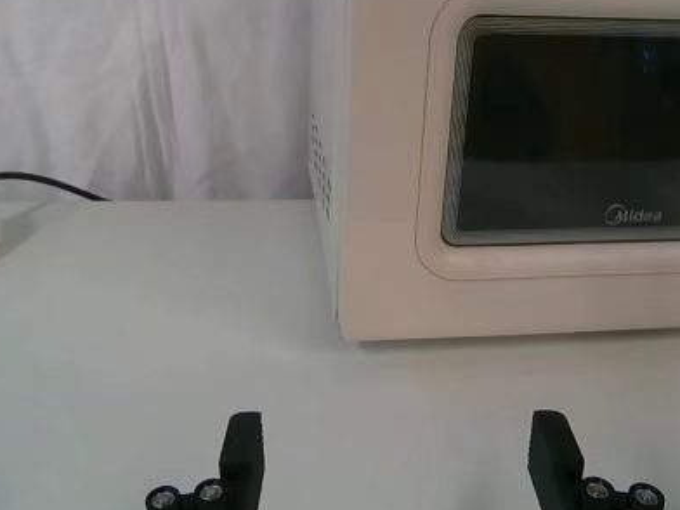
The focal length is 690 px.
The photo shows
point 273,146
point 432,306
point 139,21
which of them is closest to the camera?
point 432,306

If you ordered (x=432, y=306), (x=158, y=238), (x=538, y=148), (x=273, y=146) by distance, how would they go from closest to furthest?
(x=538, y=148), (x=432, y=306), (x=158, y=238), (x=273, y=146)

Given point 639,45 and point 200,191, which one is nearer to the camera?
point 639,45

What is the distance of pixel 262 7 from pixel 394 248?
350 mm

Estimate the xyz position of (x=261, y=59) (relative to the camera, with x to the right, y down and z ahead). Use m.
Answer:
(-0.074, -0.184, 0.636)

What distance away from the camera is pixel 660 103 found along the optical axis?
349 millimetres

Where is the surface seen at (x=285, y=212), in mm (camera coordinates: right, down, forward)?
(-47, -37, 595)

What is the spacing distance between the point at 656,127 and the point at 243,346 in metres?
0.262

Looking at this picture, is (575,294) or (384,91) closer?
(384,91)

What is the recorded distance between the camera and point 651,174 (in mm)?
368

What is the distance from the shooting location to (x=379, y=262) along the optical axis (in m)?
0.368

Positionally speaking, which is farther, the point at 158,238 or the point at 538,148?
the point at 158,238

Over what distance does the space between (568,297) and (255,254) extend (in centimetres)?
23.3

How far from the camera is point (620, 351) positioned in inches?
16.08

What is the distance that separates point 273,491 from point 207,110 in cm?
42.8

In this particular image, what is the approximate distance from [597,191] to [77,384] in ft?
0.981

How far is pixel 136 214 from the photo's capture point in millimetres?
584

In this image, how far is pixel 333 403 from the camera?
0.367 meters

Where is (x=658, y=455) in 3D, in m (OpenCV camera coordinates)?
(0.152, 0.096, 0.332)

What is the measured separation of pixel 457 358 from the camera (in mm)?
403

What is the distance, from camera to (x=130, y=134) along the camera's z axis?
0.653 m

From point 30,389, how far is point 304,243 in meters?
0.230

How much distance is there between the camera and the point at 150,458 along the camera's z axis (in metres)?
0.328
